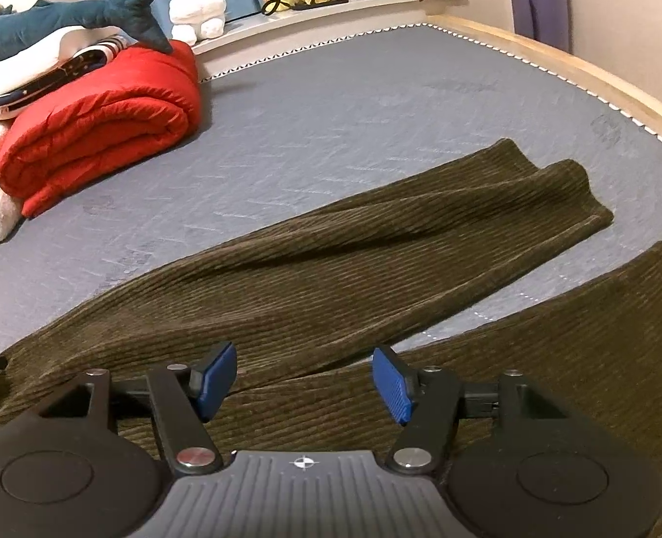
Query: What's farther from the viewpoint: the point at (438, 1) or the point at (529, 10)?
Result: the point at (438, 1)
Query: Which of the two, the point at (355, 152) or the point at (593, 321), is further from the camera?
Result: the point at (355, 152)
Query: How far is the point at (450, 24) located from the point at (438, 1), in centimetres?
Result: 19.2cm
